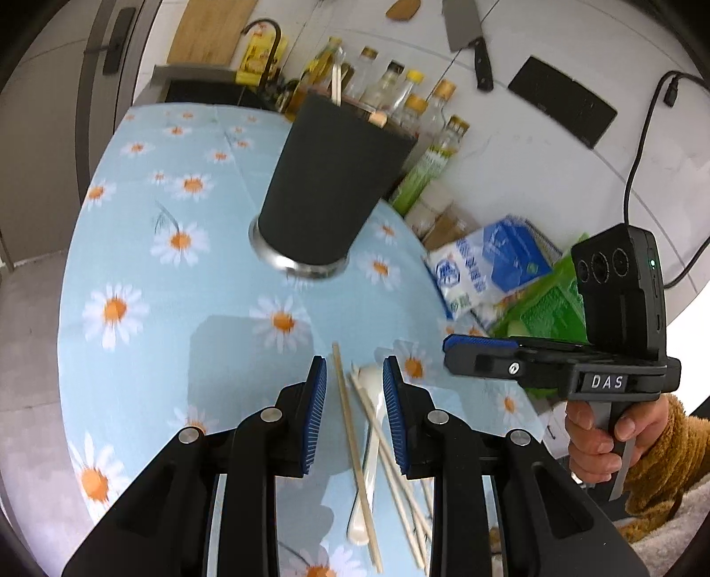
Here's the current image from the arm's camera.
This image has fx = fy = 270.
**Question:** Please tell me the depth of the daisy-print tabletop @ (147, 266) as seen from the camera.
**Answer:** 19.0 cm.

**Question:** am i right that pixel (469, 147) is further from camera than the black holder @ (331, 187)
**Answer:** Yes.

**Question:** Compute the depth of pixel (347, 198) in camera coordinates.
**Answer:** 22.0 cm.

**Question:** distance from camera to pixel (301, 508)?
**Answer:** 13.9 cm.

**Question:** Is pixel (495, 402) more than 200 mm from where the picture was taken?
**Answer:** Yes.

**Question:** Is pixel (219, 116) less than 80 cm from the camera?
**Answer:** Yes.

